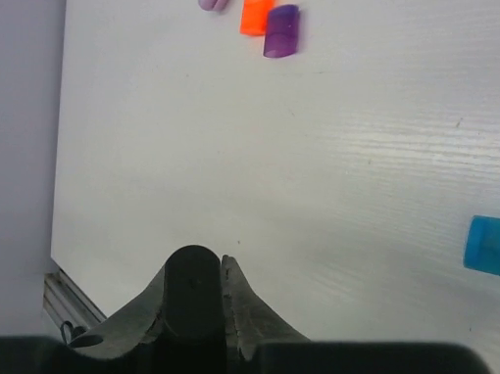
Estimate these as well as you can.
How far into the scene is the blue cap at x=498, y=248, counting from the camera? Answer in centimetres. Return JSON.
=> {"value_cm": 16.9}
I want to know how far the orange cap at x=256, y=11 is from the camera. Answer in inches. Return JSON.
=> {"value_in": 11.4}
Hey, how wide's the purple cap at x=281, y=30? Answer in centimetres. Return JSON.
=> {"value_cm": 2.4}
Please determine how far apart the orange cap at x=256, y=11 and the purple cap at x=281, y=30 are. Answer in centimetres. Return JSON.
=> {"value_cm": 3.6}
